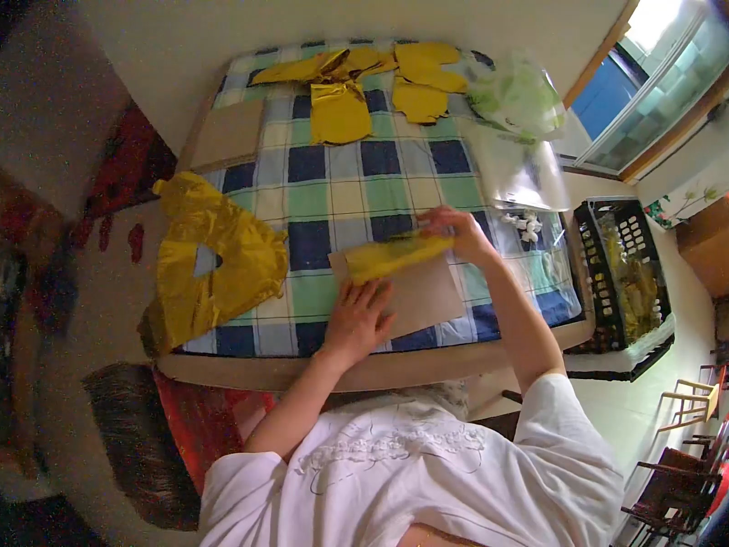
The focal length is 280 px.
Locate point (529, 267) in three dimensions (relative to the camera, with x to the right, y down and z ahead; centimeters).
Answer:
(32.0, -1.2, 47.6)

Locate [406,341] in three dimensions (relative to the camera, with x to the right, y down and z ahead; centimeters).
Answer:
(6.8, 11.0, 44.2)

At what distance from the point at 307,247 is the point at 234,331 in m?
0.19

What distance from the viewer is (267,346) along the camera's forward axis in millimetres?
430

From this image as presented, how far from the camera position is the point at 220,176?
509 mm

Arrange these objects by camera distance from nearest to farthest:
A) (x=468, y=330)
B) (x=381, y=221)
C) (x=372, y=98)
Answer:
1. (x=468, y=330)
2. (x=381, y=221)
3. (x=372, y=98)

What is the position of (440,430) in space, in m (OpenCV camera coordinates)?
(0.092, 0.190, 0.292)

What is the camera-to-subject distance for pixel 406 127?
1.823 ft

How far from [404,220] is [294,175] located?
22.7 centimetres

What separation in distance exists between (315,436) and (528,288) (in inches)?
17.51

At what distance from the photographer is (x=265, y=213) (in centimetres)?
48.6

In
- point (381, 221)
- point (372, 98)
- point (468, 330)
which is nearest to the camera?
point (468, 330)

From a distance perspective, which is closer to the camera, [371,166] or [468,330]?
[468,330]

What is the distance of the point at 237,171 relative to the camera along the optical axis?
0.51m

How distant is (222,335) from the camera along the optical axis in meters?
0.42

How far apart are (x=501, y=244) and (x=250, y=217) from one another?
0.47 metres

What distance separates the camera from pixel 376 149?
21.00 inches

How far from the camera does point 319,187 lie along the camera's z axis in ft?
1.64

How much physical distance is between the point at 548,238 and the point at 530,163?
18.2 cm

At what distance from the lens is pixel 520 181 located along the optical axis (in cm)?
51.2

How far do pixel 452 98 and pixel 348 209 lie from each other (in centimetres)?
41.4
